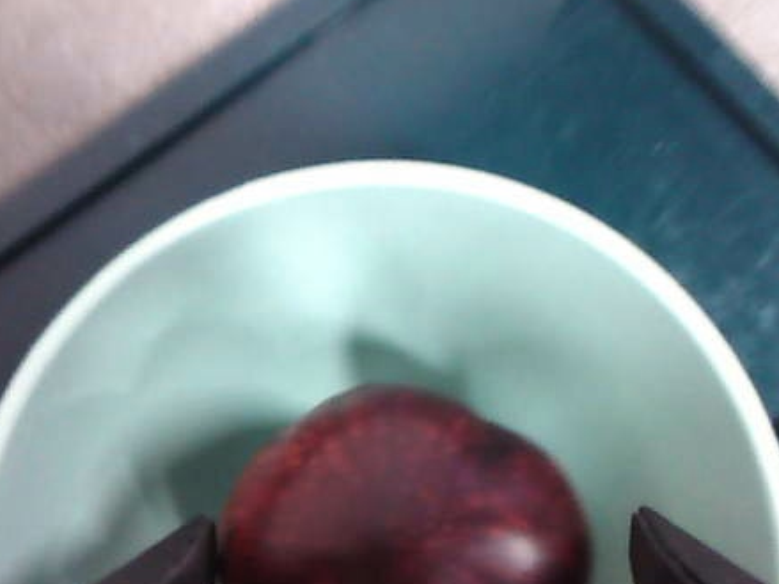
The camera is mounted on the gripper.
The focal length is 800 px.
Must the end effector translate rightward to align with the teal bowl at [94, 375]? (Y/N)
N
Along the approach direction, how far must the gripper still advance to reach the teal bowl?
1.4cm
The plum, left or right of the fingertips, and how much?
0.4cm left
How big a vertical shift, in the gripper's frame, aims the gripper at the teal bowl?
2.1cm up
